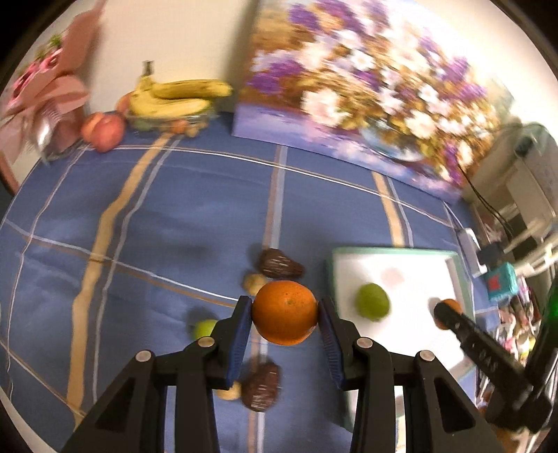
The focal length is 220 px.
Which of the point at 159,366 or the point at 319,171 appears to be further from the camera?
the point at 319,171

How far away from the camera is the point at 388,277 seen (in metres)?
0.278

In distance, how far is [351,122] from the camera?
1.062ft

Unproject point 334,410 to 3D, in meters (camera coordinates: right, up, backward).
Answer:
(0.059, -0.187, -0.183)

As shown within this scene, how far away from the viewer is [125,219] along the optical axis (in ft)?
0.748

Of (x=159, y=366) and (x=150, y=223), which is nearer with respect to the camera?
(x=159, y=366)

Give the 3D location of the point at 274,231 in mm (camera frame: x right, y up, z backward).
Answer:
(-9, 17, -272)

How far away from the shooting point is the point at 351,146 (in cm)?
36.0

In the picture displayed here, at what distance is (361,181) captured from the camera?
0.364m

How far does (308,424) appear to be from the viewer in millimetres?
170

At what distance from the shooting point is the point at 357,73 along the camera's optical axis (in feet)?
0.824

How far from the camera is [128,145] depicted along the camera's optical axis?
0.291m

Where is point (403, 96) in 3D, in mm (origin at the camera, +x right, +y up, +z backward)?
(217, 265, -268)

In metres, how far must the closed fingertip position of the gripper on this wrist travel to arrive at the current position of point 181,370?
0.082

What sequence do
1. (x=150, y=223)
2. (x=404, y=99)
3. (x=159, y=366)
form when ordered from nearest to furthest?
(x=159, y=366), (x=150, y=223), (x=404, y=99)

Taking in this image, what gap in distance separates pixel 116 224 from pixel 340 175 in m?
0.364

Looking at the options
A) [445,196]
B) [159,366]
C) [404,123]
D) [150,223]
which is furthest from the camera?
[445,196]

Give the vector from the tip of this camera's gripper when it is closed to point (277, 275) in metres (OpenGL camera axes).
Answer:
(-0.004, 0.001, -0.101)

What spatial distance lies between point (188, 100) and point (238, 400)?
0.442 meters

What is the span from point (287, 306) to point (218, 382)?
0.053 meters

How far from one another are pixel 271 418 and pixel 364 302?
166 mm

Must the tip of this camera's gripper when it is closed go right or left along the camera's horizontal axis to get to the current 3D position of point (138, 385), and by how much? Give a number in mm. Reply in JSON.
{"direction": "left", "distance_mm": 45}

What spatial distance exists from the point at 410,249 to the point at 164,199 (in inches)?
14.08

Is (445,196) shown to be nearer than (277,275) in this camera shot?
No

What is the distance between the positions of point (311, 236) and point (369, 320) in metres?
0.134

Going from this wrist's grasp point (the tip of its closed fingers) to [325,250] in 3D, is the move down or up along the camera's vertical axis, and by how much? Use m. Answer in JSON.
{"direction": "up", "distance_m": 0.027}

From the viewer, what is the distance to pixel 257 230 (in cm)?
26.7
